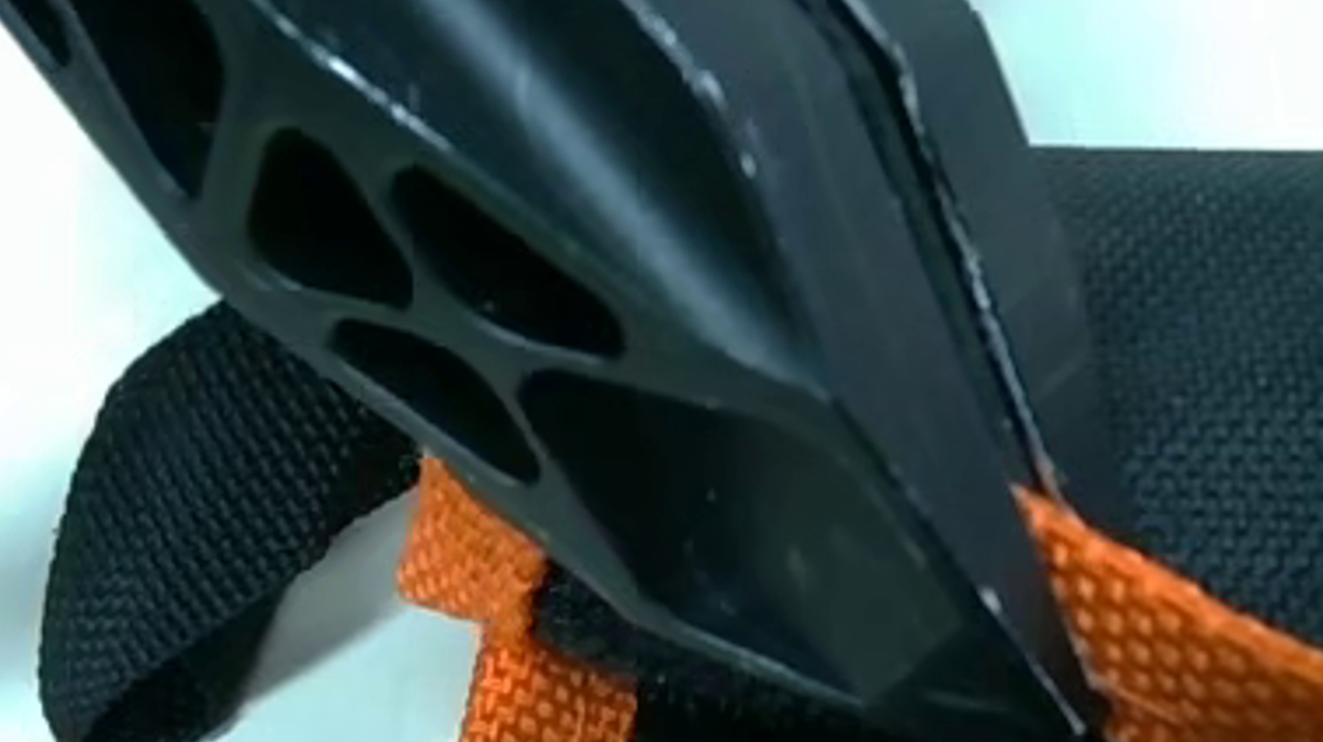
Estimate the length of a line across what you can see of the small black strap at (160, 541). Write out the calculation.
Real size ≈ 1.7 cm
Opposite edges: (75, 476), (269, 625)
Size in pixels = √((269 − 75)² + (625 − 476)²) = 245 px
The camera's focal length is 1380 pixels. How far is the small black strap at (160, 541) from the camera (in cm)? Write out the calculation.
Depth = focal length × real size / size in pixels = 1380 × 1.7 / 245 = 9.6 cm
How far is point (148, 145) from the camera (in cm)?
6.3
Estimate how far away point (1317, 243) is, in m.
0.091
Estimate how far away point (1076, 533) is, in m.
0.063
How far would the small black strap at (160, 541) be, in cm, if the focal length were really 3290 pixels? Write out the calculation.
Depth = focal length × real size / size in pixels = 3290 × 1.7 / 245 = 22.8 cm
